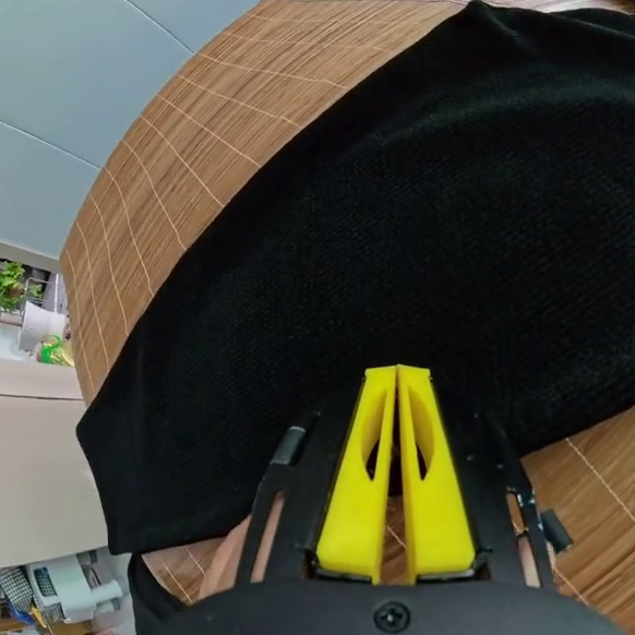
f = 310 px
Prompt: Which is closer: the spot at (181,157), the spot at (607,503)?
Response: The spot at (607,503).

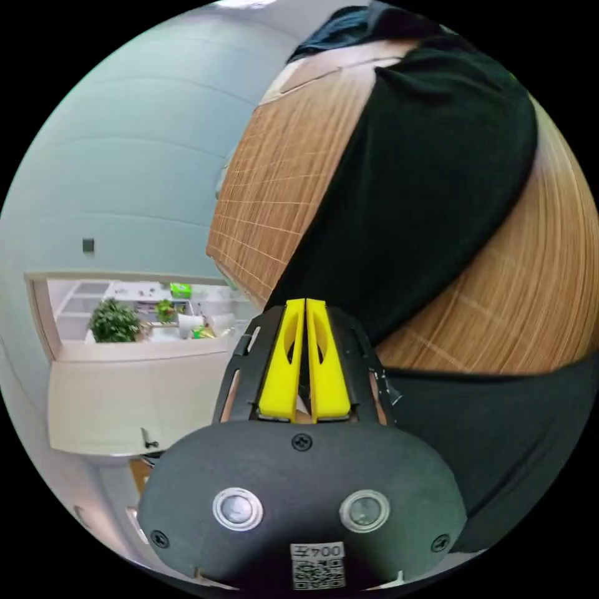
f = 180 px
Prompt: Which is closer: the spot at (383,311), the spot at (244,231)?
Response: The spot at (383,311).

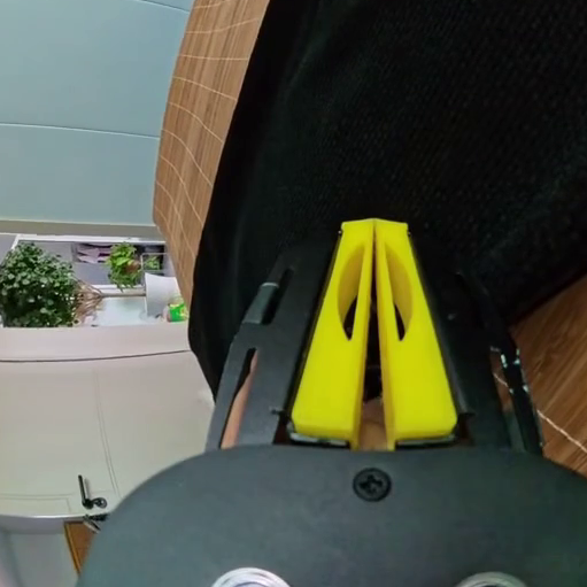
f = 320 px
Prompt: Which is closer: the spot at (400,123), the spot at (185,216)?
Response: The spot at (400,123).

